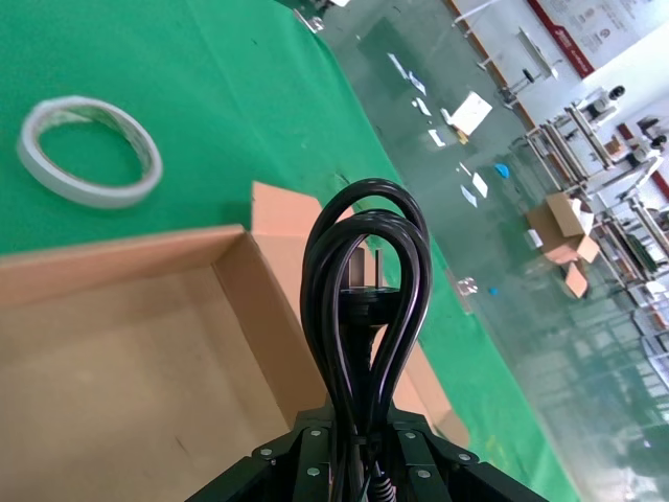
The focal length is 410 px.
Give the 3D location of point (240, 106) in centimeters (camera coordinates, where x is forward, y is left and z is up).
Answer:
(46.7, 10.9, 16.8)

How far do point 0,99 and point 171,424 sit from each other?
24.8 cm

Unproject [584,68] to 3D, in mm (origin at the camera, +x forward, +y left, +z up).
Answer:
(5995, -3672, 2739)

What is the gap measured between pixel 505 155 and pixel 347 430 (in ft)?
17.297

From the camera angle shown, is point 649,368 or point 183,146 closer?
point 183,146

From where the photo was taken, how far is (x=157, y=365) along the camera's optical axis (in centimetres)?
26.5

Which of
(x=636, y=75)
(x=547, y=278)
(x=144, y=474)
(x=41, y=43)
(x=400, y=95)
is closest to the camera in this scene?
(x=144, y=474)

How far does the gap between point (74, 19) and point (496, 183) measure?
13.544 ft

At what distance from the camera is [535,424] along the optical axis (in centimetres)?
60.0

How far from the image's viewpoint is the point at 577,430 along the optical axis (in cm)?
276.3

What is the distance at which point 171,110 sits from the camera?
15.26 inches

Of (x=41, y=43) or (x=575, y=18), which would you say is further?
(x=575, y=18)

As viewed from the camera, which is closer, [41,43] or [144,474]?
[144,474]

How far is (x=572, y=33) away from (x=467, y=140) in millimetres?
3576

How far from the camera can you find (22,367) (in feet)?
0.708

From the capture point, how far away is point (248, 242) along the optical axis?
314mm

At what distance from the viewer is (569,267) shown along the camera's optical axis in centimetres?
398.1

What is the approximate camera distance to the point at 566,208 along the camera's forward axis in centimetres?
366.8

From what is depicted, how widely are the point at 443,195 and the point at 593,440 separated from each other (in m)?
2.040

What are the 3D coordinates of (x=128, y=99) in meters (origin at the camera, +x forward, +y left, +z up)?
(0.356, 0.183, 0.135)

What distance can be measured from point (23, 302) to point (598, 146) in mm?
6435

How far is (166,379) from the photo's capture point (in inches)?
10.45

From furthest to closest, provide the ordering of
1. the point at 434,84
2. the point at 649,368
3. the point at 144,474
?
the point at 649,368 → the point at 434,84 → the point at 144,474
